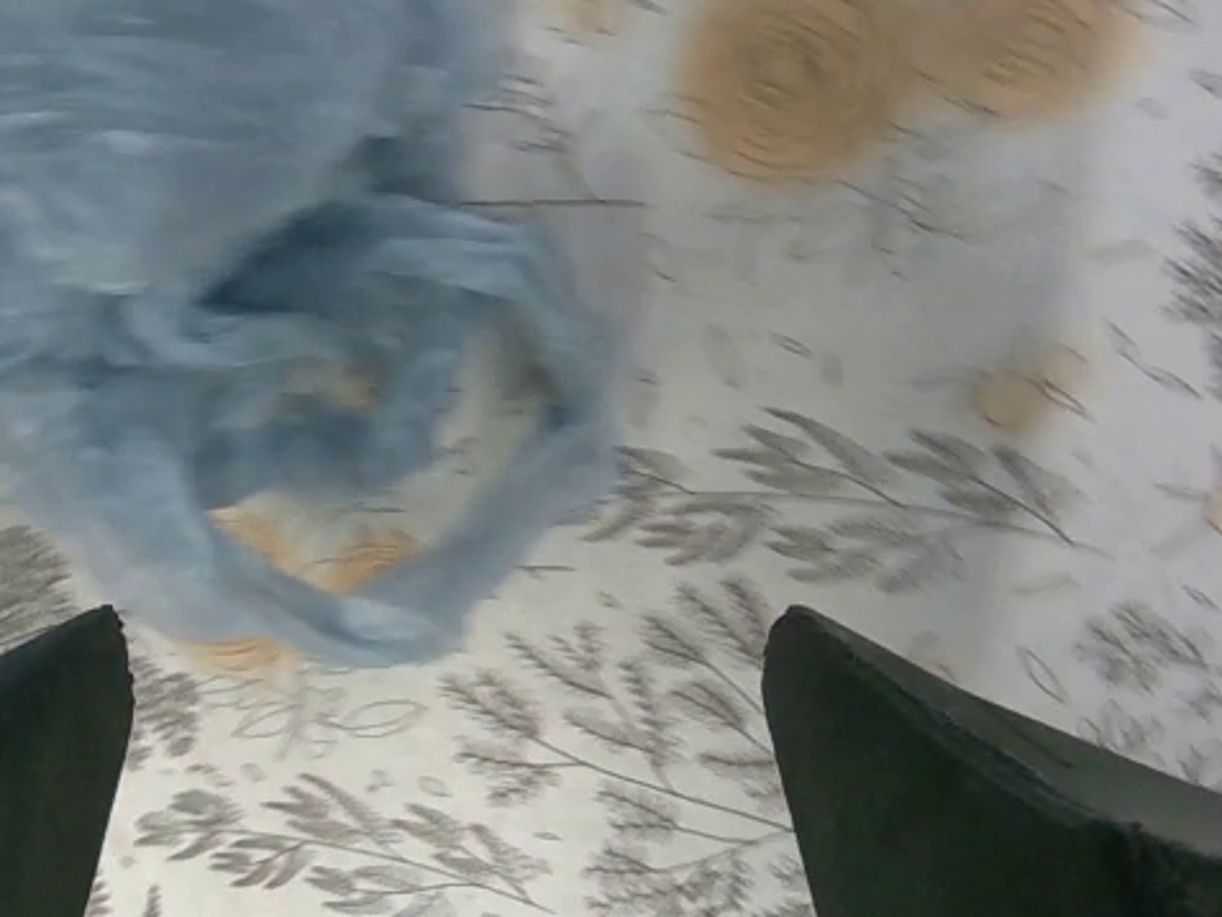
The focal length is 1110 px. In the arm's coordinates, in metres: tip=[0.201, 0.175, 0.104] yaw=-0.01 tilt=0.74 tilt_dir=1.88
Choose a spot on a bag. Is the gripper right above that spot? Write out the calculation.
Bag: at (201, 257)
Where the gripper would land: (576, 503)
Error right in the image ≈ -0.045 m
Error up in the image ≈ 0.052 m
Image right, in the arm's axes = (cos(yaw), sin(yaw)) = (cos(-0.01), sin(-0.01)) = (1.000, -0.010)
Image up, in the arm's axes = (-sin(yaw), cos(yaw)) = (0.010, 1.000)
Move = error right · image right + error up · image up = -0.045 · (1.000, -0.010) + 0.052 · (0.010, 1.000) = (-0.044, 0.052) m
New position = tip + move = (0.201, 0.175) + (-0.044, 0.052) = (0.157, 0.227) m
Distance to move = √((-0.044)² + 0.052²) = 0.068 m
Lined up (within 0.02 m)? 0.068 ≥ 0.02, so no
